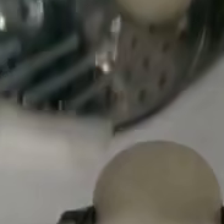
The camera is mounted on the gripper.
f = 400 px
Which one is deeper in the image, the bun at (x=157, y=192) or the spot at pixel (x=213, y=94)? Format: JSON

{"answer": "spot at pixel (x=213, y=94)"}

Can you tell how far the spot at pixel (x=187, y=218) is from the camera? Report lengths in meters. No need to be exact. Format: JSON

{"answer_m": 0.22}

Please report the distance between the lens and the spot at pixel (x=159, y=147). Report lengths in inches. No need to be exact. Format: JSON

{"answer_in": 9}

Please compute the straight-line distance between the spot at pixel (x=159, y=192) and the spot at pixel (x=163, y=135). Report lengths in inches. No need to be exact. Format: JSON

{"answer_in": 12}

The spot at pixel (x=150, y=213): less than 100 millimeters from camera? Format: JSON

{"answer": false}

